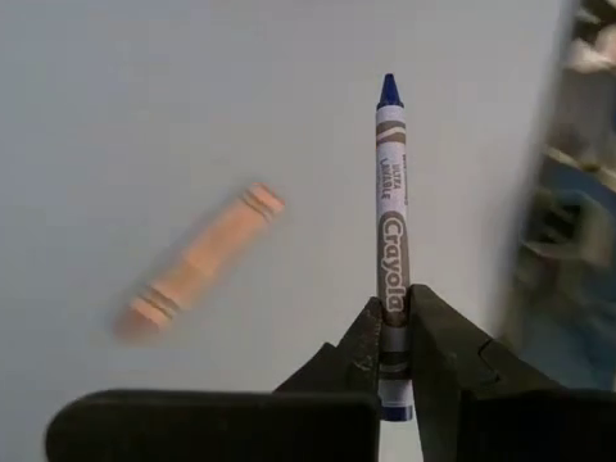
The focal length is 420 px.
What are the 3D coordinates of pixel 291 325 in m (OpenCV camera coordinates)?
(-0.008, 0.048, 0.211)

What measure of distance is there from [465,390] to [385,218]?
5.2 centimetres

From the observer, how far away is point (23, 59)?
158 mm

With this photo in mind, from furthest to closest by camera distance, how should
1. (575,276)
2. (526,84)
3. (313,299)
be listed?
(526,84)
(575,276)
(313,299)

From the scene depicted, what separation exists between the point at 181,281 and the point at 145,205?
35mm

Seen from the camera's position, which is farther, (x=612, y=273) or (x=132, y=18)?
(x=612, y=273)

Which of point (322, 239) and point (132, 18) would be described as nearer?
point (132, 18)

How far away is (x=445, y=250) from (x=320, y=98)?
127 mm

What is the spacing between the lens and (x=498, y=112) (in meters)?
0.29

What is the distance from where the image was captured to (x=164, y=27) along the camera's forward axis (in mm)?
181

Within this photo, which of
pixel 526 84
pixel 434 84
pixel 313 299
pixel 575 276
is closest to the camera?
pixel 313 299

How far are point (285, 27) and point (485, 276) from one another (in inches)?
8.13

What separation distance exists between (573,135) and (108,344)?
37.6 centimetres

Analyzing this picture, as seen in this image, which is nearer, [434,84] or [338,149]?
[338,149]

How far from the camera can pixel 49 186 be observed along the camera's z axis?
6.38 inches

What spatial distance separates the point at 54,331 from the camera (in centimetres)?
16.3

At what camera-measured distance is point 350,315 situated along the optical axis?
0.23 m

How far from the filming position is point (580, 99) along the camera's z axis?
35.0 cm

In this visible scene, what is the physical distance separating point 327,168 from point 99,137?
106mm

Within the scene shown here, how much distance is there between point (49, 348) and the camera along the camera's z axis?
16.2cm

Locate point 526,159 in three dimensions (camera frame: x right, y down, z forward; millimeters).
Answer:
(169, -55, 310)

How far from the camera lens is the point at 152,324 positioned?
0.18m

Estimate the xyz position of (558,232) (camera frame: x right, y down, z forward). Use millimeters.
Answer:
(181, 1, 285)
